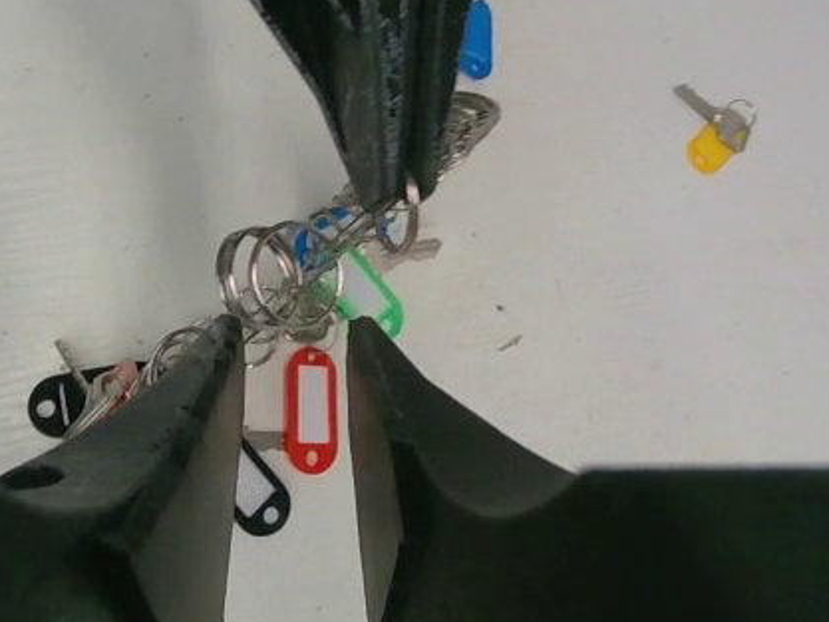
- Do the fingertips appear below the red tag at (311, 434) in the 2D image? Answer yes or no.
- No.
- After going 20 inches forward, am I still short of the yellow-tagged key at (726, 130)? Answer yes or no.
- No.
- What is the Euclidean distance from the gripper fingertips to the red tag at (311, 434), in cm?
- 16.2 centimeters.
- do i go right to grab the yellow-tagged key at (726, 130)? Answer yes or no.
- Yes.
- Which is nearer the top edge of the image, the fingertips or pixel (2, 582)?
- The fingertips.
